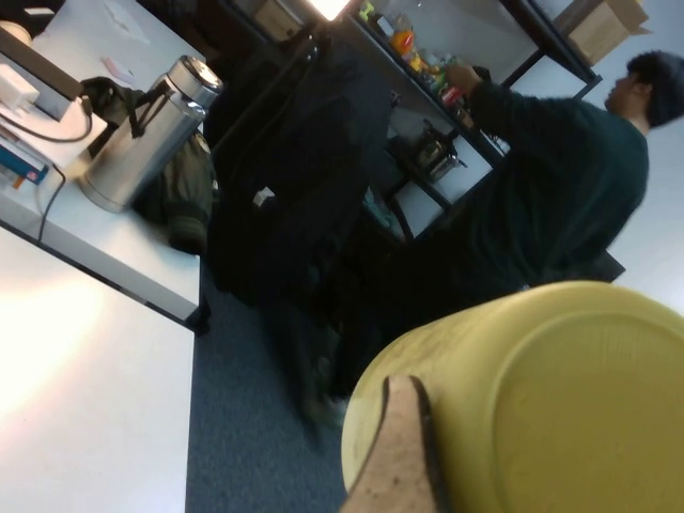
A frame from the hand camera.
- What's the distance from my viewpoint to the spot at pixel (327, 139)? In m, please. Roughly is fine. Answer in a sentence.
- Looking through the camera, the spot at pixel (327, 139) is about 1.88 meters away.
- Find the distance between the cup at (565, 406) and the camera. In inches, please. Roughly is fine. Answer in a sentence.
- In this image, the depth of the cup at (565, 406) is roughly 4 inches.
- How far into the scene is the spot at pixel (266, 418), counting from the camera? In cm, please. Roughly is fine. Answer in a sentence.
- Looking through the camera, the spot at pixel (266, 418) is about 231 centimeters away.
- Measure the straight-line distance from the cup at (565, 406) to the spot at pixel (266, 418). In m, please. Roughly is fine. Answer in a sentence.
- The segment joining the cup at (565, 406) and the spot at pixel (266, 418) has a length of 2.28 meters.
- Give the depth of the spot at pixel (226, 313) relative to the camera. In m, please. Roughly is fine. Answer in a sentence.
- From the lens, the spot at pixel (226, 313) is about 2.62 meters away.
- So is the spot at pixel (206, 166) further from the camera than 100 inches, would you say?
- Nope
